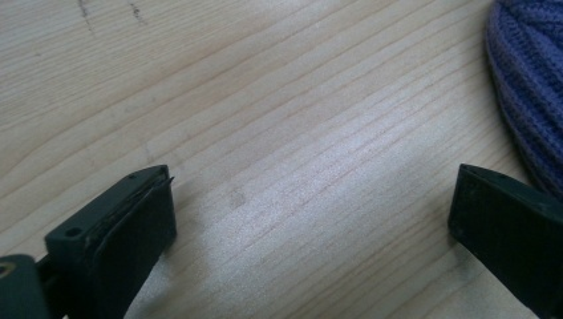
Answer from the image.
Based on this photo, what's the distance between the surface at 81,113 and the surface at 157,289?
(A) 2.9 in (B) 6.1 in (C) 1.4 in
(A) 2.9 in
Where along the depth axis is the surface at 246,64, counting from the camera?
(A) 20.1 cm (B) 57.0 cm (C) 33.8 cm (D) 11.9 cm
(D) 11.9 cm
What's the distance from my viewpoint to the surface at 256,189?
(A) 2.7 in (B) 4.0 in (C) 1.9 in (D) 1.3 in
(B) 4.0 in
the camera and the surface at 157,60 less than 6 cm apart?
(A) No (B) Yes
(A) No
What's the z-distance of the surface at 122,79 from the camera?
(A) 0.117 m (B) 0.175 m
(A) 0.117 m
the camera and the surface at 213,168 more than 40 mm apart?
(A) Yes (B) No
(A) Yes
